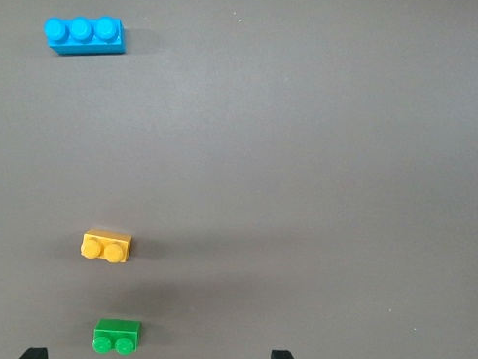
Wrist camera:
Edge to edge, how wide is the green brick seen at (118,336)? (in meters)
Roughly 0.065 m
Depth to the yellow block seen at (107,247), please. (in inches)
Roughly 20.2 in
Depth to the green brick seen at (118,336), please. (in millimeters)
Roughly 546 mm
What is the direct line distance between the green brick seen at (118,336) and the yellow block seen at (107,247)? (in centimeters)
Roughly 13.6 cm
